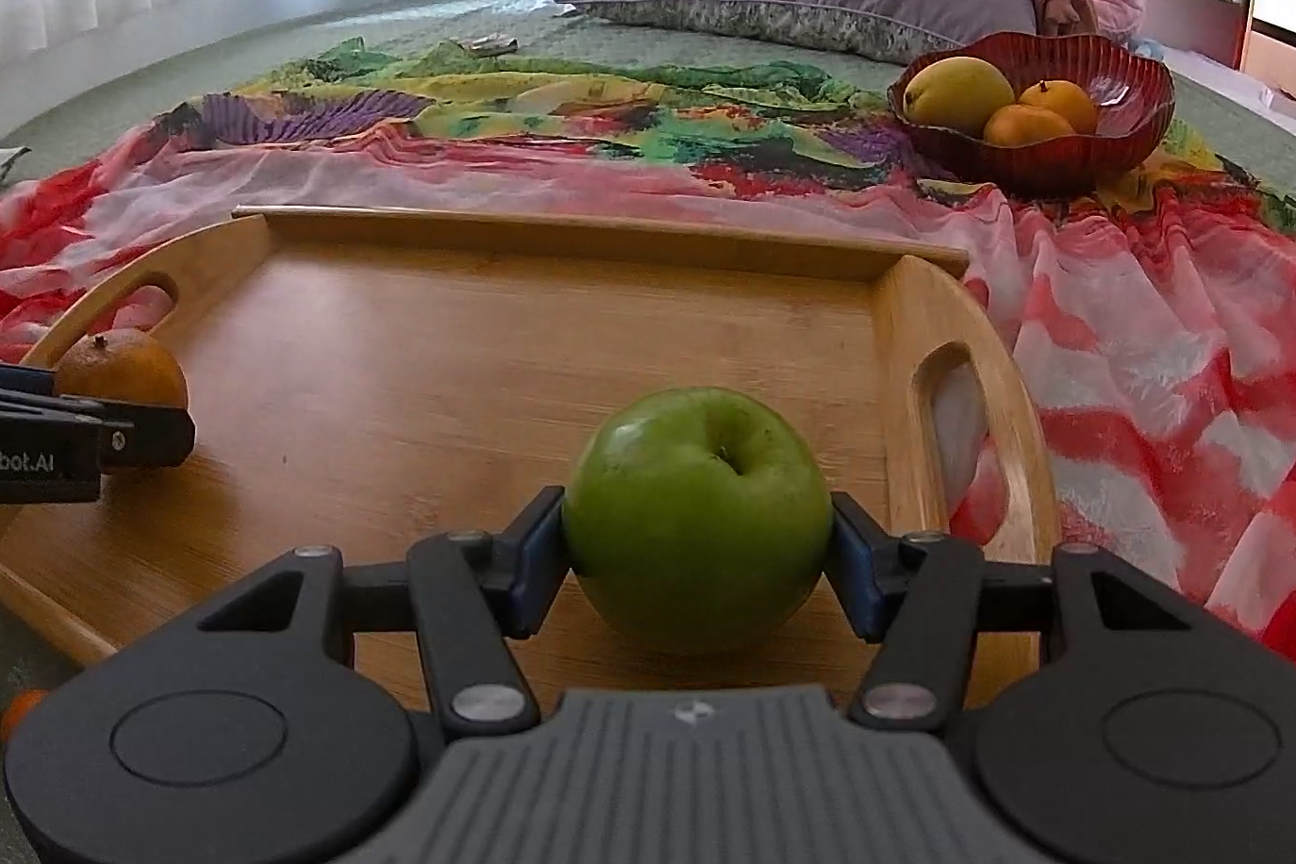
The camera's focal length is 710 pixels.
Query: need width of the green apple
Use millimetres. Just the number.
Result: 47
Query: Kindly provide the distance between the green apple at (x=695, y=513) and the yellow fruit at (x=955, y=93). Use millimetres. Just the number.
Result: 418
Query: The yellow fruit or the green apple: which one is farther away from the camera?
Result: yellow fruit
